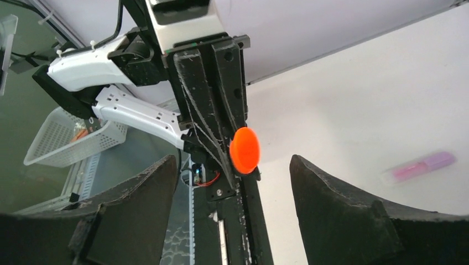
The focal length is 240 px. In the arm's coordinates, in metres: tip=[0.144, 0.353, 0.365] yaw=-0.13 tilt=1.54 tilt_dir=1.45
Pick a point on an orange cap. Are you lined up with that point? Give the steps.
Orange cap: pixel (245, 146)
Spot straight below the gripper: (235, 161)
Gap right in the image ≈ 0.009 m
Gap up in the image ≈ 0.006 m
Image right, in the arm's axes = (cos(yaw), sin(yaw)) = (cos(-0.13), sin(-0.13)) = (0.992, -0.130)
Image up, in the arm's axes = (-sin(yaw), cos(yaw)) = (0.130, 0.992)
Move = gap right * image right + gap up * image up = 0.009 * (0.992, -0.130) + 0.006 * (0.130, 0.992) = (0.010, 0.005) m
Target = tip + move = (0.144, 0.353) + (0.010, 0.005) = (0.154, 0.358) m
Distance to move = sqrt(0.010^2 + 0.005^2) = 0.011 m
Lined up (within 0.02 m)? 0.011 < 0.02, so yes
